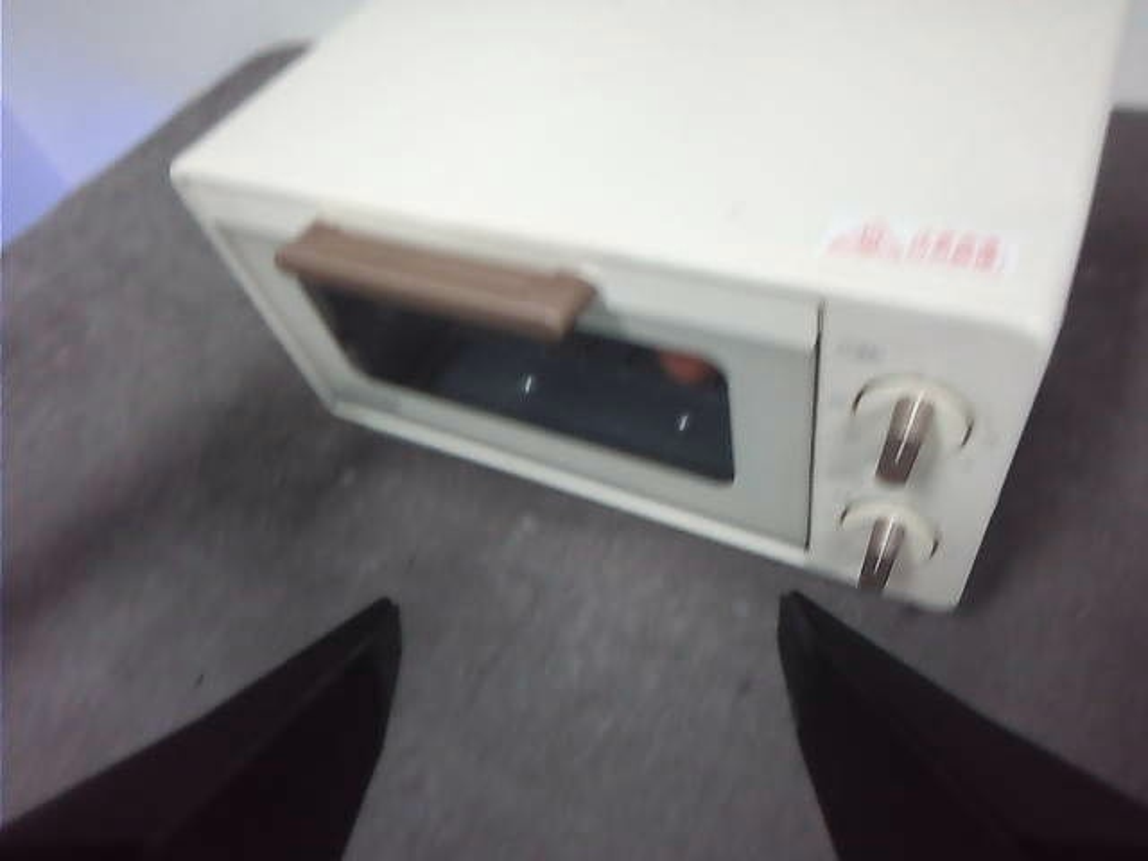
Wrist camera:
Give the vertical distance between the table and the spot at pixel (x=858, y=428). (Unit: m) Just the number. 0.140
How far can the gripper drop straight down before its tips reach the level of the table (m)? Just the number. 0.261
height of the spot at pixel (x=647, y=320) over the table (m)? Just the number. 0.170
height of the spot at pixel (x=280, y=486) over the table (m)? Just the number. 0.000
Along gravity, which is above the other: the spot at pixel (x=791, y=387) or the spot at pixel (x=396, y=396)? spot at pixel (x=791, y=387)
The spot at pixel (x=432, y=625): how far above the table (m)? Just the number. 0.000
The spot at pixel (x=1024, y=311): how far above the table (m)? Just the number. 0.201
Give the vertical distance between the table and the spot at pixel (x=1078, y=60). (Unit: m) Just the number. 0.201
